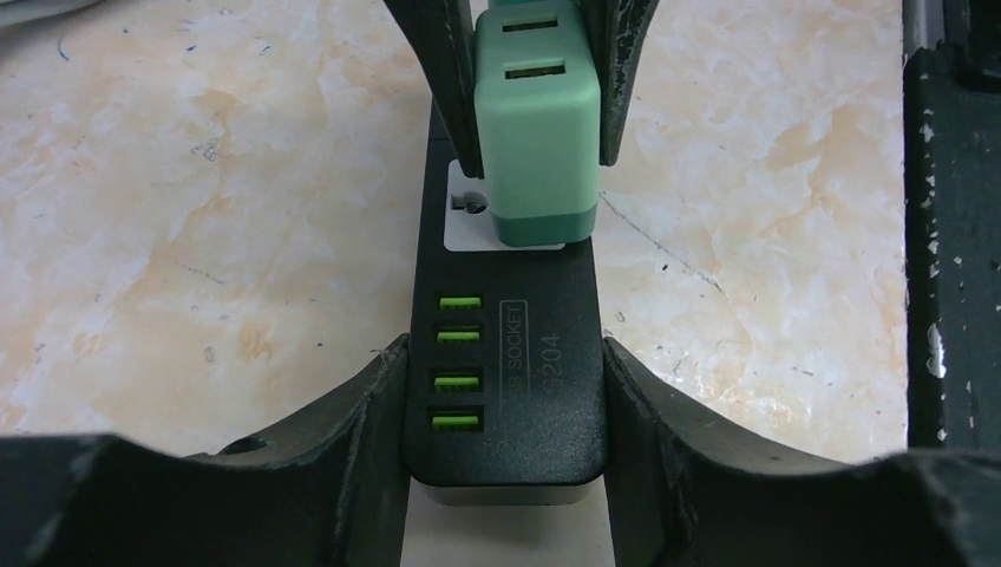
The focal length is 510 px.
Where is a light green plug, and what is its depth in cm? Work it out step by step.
Pixel: (536, 99)
Edges: (478, 129), (599, 117)
Size in pixels = √((599 - 478)² + (129 - 117)²) = 122 px
True size ≈ 2.5 cm
Distance = focal length × true size / size in pixels = 510 × 2.5 / 122 = 10.5 cm
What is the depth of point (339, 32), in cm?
23.1
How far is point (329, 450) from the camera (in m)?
0.072
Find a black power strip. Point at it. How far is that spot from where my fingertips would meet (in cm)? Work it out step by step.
Where the fingertips would meet: at (508, 349), depth ≈ 14.9 cm
Black power strip: at (505, 436), depth ≈ 11.4 cm
Ahead = object depth - fingertip depth = 11.4 - 14.9 = -3.5 cm
Right of the fingertips ≈ -0.1 cm
Down from the fingertips ≈ 1.5 cm
Straight-line distance = √(ahead² + right² + down²) = √((-3.5)² + (-0.1)² + 1.5²) = 3.8 cm
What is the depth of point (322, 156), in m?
0.201
